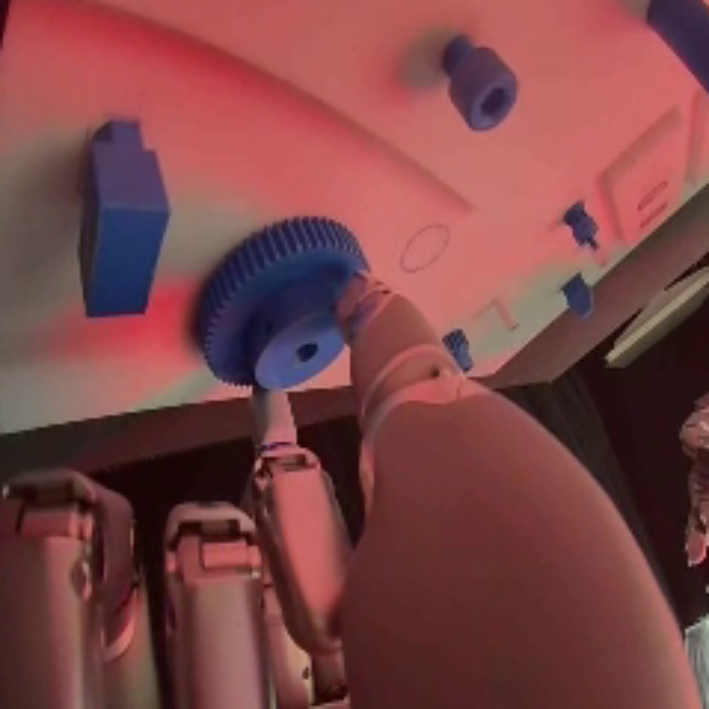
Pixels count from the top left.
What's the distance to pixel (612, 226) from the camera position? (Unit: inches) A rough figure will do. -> 10 in
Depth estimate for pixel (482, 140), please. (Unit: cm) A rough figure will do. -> 12 cm
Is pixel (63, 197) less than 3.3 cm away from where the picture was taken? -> Nope
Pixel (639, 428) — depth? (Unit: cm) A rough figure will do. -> 196 cm
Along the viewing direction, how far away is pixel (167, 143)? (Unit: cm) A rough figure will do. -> 8 cm
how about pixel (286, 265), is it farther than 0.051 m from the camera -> Yep
